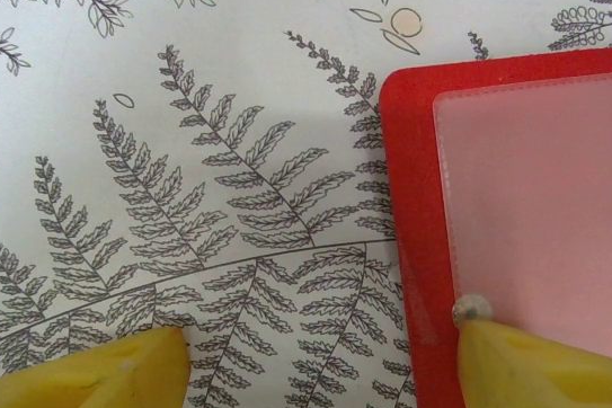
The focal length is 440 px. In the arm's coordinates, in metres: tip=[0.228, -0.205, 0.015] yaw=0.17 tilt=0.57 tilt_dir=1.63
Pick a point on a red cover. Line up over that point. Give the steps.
Red cover: pixel (410, 91)
Where the gripper would land: (320, 342)
Offset right in the image ≈ 0.019 m
Offset up in the image ≈ 0.054 m
Image right, in the arm's axes = (cos(yaw), sin(yaw)) = (cos(0.17), sin(0.17)) = (0.986, 0.169)
Image up, in the arm's axes = (-sin(yaw), cos(yaw)) = (-0.169, 0.986)
Move = offset right × image right + offset up × image up = 0.019 × (0.986, 0.169) + 0.054 × (-0.169, 0.986) = (0.010, 0.056) m
New position = tip + move = (0.228, -0.205) + (0.010, 0.056) = (0.238, -0.149) m
Length of the move = √(0.010² + 0.056²) = 0.057 m
Lined up to begin with (within 0.02 m)? 0.057 ≥ 0.02, so no
